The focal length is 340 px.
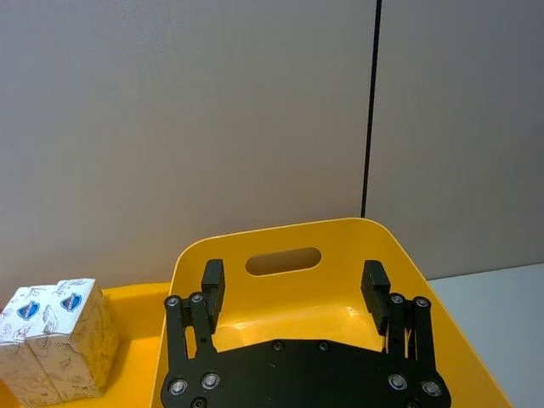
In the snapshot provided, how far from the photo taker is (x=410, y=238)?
14.77 inches

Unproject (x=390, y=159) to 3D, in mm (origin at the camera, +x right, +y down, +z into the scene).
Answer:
(111, -42, 315)

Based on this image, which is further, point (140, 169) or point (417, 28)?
point (140, 169)

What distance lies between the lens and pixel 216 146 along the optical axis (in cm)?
28.8

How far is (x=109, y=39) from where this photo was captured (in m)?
0.234

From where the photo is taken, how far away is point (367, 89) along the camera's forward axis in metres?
0.276

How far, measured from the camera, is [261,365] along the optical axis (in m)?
0.112

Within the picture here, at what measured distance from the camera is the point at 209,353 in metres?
0.120

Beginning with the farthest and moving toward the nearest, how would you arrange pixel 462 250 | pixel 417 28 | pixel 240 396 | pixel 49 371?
pixel 462 250, pixel 49 371, pixel 417 28, pixel 240 396

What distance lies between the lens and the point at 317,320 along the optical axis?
377 mm

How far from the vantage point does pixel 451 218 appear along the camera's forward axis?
1.204 feet

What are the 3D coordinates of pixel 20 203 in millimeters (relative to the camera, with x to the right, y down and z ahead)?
(-226, 0, 296)

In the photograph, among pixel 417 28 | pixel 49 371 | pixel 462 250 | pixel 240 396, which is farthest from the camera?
pixel 462 250

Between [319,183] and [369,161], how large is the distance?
0.051 m

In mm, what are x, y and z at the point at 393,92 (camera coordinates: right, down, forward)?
(101, -94, 279)

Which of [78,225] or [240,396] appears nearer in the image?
[240,396]

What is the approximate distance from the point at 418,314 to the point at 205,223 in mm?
232

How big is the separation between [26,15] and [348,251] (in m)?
0.330

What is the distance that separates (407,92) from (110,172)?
265 millimetres

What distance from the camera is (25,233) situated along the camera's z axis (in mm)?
314

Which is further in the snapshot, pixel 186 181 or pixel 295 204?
pixel 295 204

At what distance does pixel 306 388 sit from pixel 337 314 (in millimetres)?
293

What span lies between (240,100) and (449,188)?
23.0 cm
